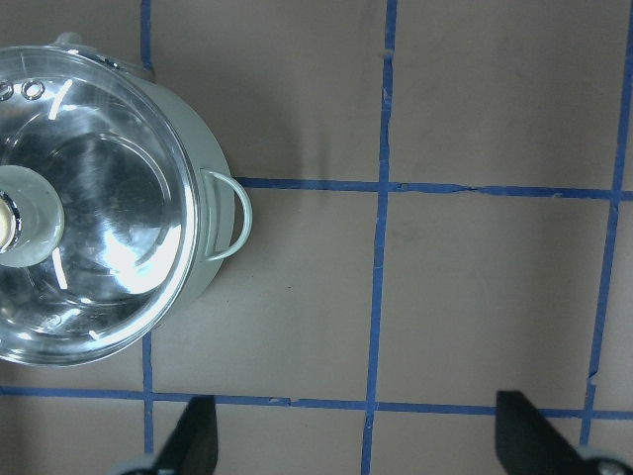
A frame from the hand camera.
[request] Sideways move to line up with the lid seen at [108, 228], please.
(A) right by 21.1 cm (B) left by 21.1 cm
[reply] B
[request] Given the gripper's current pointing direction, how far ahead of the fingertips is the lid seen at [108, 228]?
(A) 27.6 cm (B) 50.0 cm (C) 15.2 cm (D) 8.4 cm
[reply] A
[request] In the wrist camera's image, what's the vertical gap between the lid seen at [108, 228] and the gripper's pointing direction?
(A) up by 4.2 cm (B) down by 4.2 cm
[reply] A
